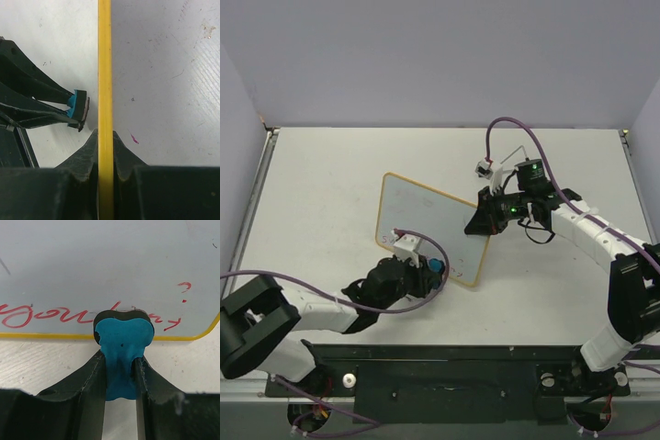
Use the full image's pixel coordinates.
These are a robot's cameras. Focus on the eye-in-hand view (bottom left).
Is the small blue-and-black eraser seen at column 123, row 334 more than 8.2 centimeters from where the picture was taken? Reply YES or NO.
YES

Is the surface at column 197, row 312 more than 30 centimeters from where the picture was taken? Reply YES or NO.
NO

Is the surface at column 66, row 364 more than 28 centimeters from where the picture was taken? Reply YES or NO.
NO

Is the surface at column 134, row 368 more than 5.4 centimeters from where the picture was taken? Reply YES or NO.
YES

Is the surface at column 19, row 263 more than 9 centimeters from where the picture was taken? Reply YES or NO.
YES

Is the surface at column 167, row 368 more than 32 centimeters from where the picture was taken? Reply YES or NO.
NO

